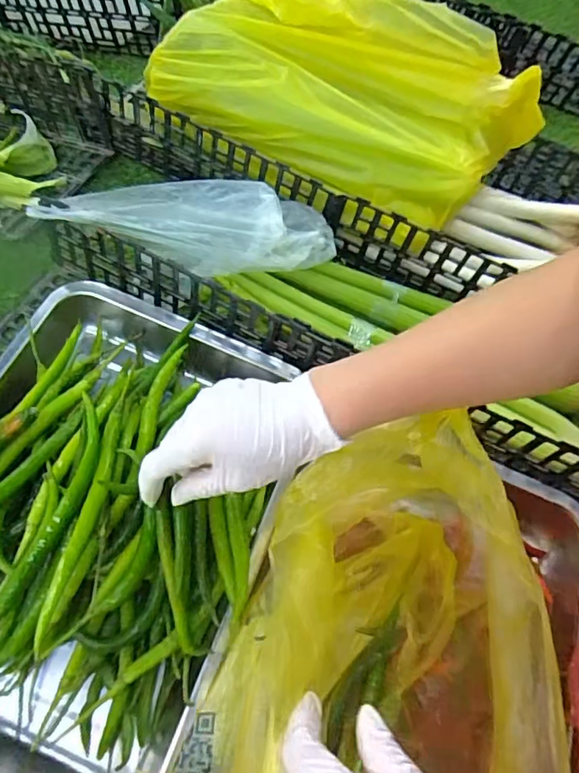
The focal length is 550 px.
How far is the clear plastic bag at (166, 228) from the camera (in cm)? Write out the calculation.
Edges: (27, 207), (335, 255)
Real size ~ 33.0 cm
Size in the image = sqrt((335 - 27)**2 + (255 - 207)**2) = 312 px
Depth = focal length * real size / size in the image = 550 * 33.0 / 312 = 58.2 cm
